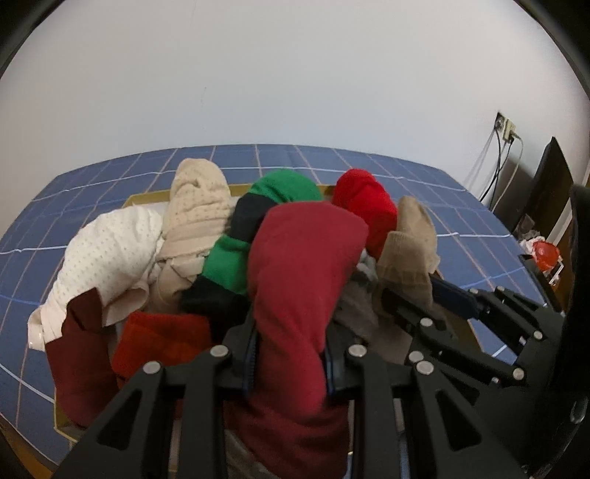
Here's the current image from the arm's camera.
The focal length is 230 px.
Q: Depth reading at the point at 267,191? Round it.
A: About 6 inches.
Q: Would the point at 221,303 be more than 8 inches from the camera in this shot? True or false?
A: False.
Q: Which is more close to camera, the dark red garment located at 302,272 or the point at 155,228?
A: The dark red garment located at 302,272.
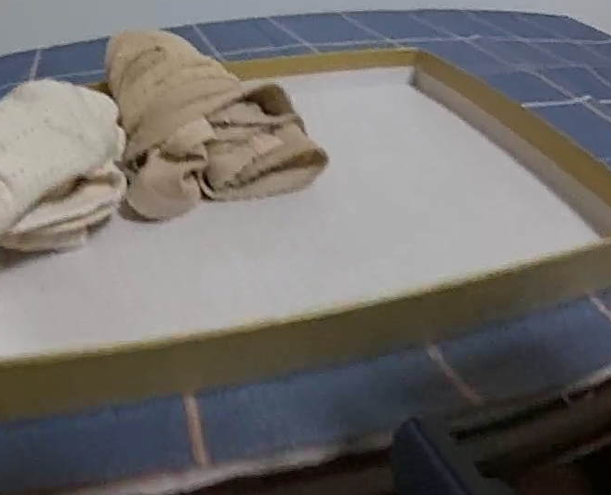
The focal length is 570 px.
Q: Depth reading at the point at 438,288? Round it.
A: About 7 inches.
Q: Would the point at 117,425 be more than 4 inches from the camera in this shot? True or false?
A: True.
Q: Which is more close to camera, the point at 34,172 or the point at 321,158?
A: The point at 34,172.
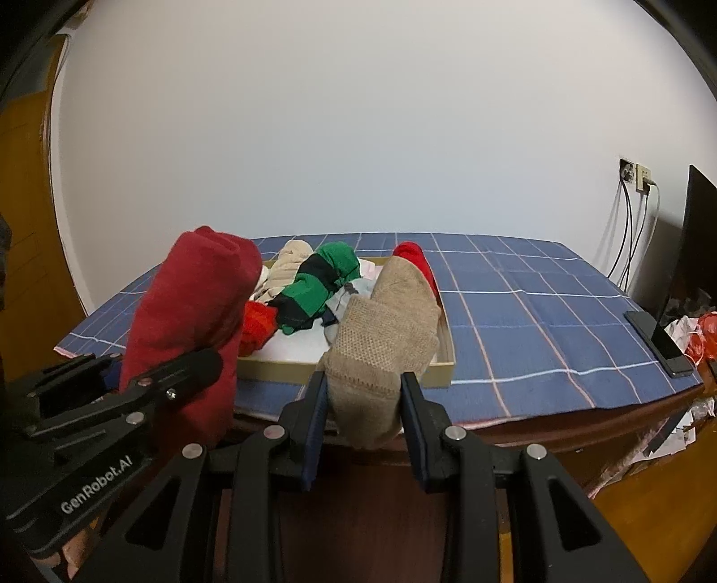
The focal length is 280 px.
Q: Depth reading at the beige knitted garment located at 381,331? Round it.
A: About 5 inches.
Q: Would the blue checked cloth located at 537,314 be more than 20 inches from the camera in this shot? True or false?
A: False.
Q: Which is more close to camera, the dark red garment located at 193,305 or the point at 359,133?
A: The dark red garment located at 193,305.
